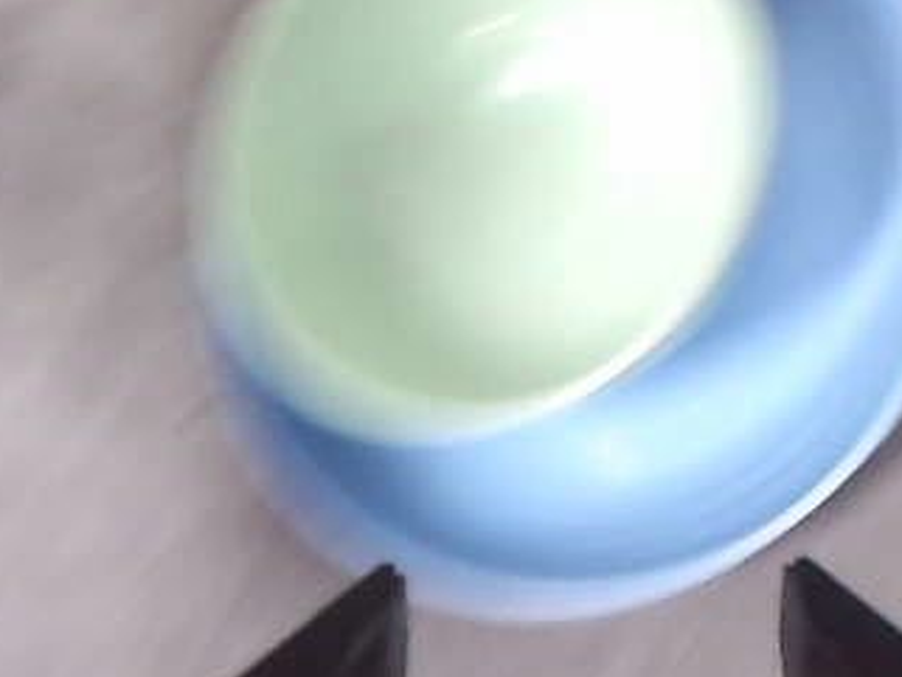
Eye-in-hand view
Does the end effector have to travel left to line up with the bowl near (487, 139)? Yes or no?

yes

